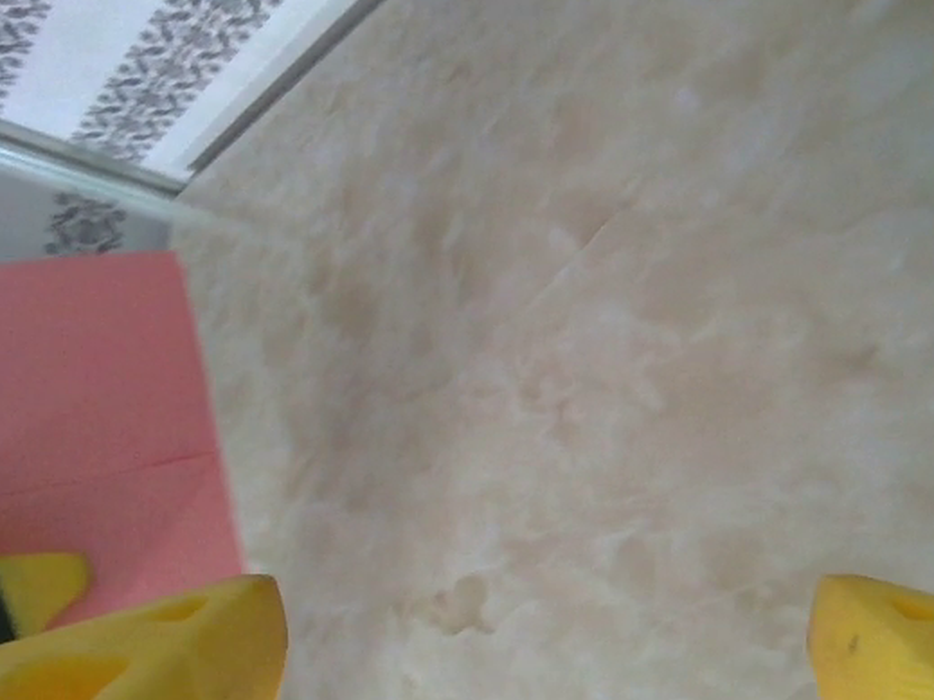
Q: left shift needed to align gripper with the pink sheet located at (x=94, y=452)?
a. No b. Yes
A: b.
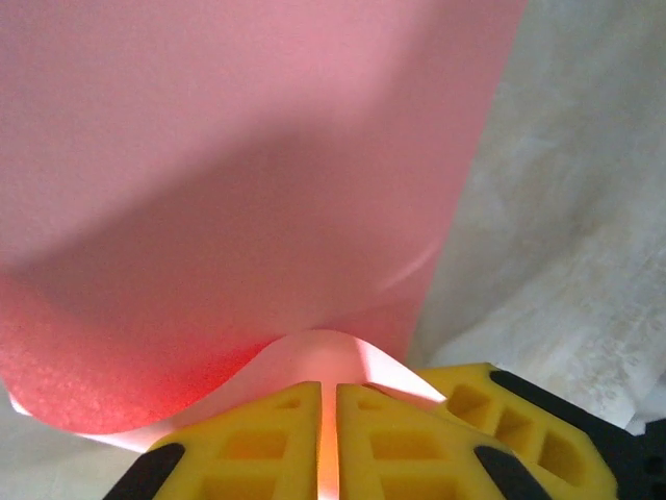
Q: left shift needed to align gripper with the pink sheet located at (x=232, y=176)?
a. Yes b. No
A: a.
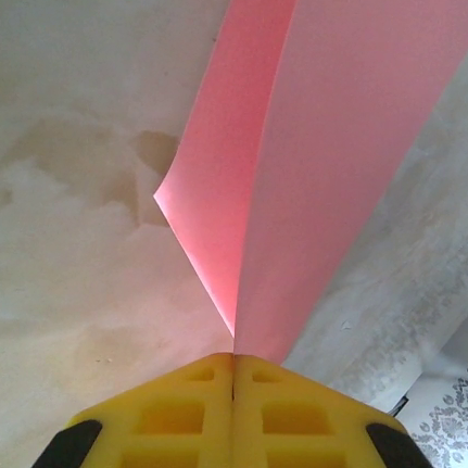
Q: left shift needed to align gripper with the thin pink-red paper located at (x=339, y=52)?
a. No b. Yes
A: a.
